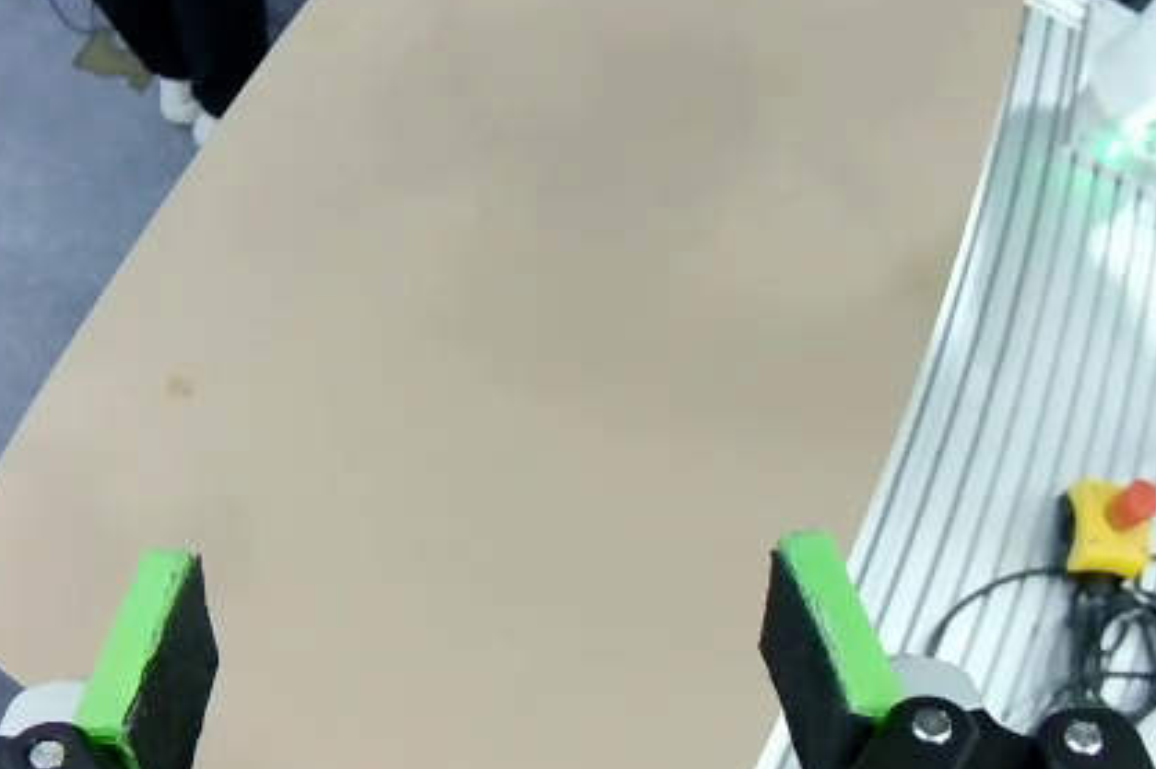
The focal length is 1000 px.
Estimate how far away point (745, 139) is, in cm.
80.0
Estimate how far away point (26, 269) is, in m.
1.767
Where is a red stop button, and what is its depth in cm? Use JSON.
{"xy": [1121, 513], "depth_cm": 72.6}
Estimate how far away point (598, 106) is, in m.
0.813
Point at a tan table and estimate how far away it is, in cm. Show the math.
Location: (548, 305)
Edge pixels: (228, 123), (880, 470)
Size in the image = √((880 - 228)² + (470 - 123)²) = 739 px
Actual size ≈ 59.0 cm
Distance = focal length × actual size / size in the image = 1000 × 59.0 / 739 = 79.8 cm
